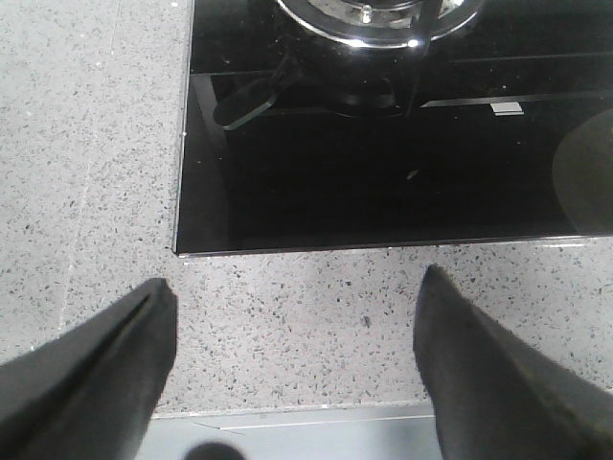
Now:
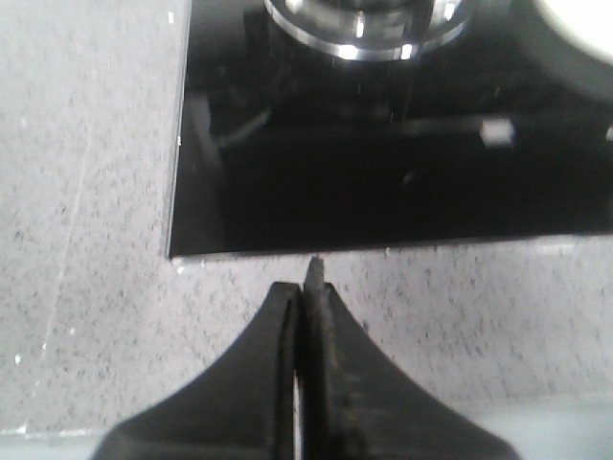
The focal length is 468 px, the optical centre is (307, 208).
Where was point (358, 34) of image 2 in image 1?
[365, 25]
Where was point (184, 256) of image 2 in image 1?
[191, 252]
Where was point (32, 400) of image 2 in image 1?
hidden
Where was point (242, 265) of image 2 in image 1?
[248, 261]
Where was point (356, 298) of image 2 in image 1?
[359, 294]
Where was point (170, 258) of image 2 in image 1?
[177, 253]
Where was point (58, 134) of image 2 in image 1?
[65, 126]
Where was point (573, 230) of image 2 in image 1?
[573, 229]
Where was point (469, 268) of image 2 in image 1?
[469, 267]
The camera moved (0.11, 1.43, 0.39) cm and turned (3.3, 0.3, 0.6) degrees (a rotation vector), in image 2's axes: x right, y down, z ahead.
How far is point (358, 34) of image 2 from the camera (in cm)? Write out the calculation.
In image 1: (365, 25)
Lens distortion: small
Without the rotation = (365, 25) rotated by (-3.3, -0.3, -0.6) degrees = (360, 55)
Parallax in y = 55 - 34 = 21 px
Pixels from centre = 55 - 208 = -153 px
Depth = (focal length × move down - pixels from centre × move ahead) / parallax = (468 × 1.43 - (-153) × 0.39) / 21 = (669.24 - (-59.67)) / 21 = 728.91 / 21 = 34.7 cm
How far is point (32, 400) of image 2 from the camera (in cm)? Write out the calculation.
In image 1: hidden, so can't triangulate
Estimated depth ≈ 23.5 cm
